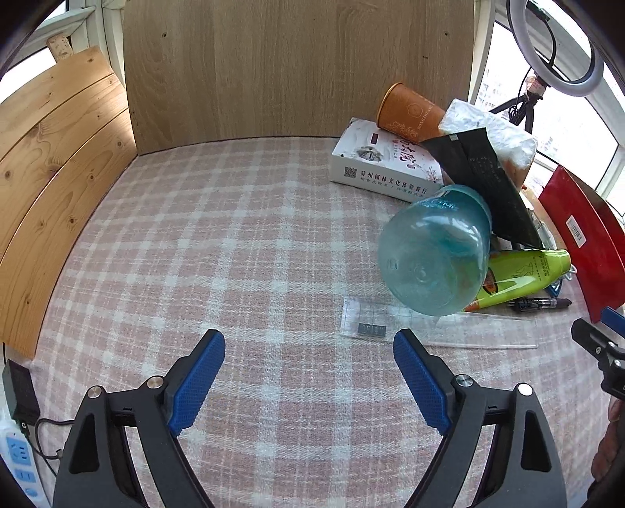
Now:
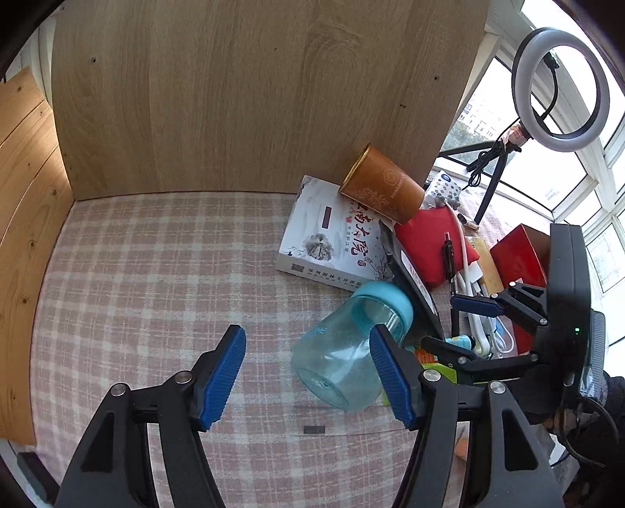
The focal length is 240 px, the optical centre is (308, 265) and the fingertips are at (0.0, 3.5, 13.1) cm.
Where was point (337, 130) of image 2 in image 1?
[374, 79]
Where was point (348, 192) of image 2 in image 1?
[384, 125]
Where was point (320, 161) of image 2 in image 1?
[364, 106]
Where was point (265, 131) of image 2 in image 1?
[314, 81]
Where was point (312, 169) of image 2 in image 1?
[358, 113]
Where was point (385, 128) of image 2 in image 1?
[415, 77]
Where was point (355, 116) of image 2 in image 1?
[387, 66]
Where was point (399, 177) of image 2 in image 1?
[425, 110]
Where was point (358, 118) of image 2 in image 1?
[390, 68]
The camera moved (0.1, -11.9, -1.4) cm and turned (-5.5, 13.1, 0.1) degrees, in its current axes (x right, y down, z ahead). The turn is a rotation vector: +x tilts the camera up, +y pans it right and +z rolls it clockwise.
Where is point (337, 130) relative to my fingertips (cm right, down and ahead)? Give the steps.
In image 1: (374, 79)
Lens distortion: too large to triangulate
Depth by eye ≈ 24.6 cm
Right of the camera ≈ 3.4 cm
Down from the camera ≈ -15.6 cm
From the fingertips = (right, down, depth) − fingertips = (3.4, -15.6, 24.6) − (0.0, 3.5, 13.1) = (3.4, -19.1, 11.5) cm
Is that point where the fingertips would close? no
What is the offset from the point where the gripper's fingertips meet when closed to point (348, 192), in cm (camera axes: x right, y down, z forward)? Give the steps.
In image 1: (384, 125)
Lens distortion: too large to triangulate
Depth by eye ≈ 23.4 cm
Right of the camera ≈ 4.1 cm
Down from the camera ≈ -7.4 cm
From the fingertips = (right, down, depth) − fingertips = (4.1, -7.4, 23.4) − (0.0, 3.5, 13.1) = (4.1, -10.9, 10.3) cm
Is that point where the fingertips would close? no
